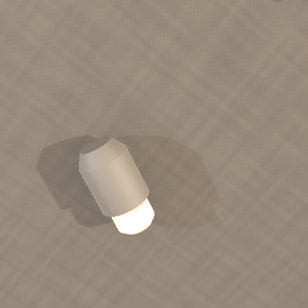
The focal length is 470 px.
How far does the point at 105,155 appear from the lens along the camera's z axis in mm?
200

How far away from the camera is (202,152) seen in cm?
22.8

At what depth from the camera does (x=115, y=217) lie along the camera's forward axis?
0.21 m

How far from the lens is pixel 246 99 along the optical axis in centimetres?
22.3

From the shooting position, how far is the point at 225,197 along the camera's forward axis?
9.32 inches

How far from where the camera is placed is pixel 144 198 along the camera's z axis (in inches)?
8.29

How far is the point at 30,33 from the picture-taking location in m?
0.20

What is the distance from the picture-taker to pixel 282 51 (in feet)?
0.71

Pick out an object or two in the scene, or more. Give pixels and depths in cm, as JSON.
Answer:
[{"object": "plug", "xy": [116, 184], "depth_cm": 20.3}]
